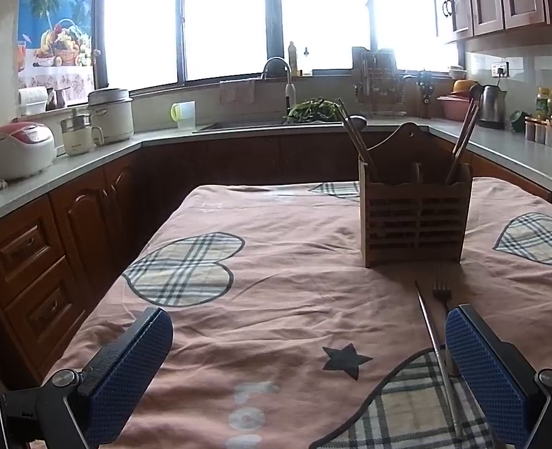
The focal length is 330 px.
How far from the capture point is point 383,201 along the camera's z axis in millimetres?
400

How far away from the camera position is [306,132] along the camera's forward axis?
147.5 cm

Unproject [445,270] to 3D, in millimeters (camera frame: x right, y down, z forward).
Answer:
(221, 62, 399)

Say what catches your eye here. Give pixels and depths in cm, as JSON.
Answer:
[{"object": "chopstick", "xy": [439, 358], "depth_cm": 26.1}, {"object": "wooden slatted utensil holder", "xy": [415, 216], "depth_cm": 40.0}]

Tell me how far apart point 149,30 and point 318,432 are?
8.423 ft

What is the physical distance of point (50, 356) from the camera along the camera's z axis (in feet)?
2.83

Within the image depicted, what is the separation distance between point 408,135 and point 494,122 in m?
1.33

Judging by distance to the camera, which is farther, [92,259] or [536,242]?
[92,259]

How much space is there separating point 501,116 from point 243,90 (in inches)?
58.38

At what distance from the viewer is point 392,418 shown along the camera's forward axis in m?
0.22

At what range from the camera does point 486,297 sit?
331mm

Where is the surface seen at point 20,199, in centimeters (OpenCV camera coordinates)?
(-78.3, -6.4, 80.0)

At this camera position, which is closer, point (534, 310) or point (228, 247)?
point (534, 310)

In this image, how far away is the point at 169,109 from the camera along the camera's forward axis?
2.04 meters

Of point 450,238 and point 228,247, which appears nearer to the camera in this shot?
point 450,238

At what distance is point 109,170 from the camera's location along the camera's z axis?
4.299 feet

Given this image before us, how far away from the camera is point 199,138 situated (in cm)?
152.5

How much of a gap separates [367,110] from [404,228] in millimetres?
1544
